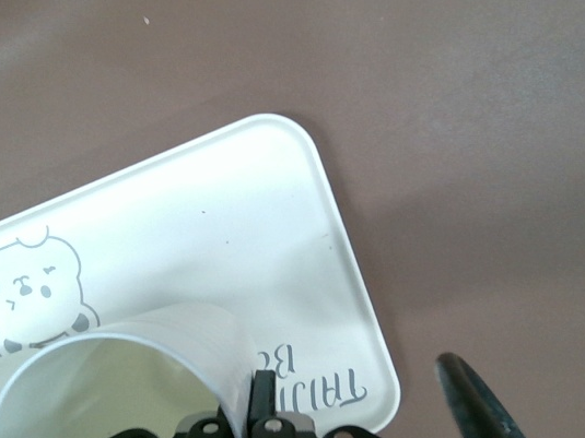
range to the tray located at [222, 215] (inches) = 10.9
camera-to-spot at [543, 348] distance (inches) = 10.6
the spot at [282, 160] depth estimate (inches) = 10.5
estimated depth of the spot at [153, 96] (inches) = 10.8
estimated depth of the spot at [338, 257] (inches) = 10.7
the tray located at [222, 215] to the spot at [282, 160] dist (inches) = 2.1
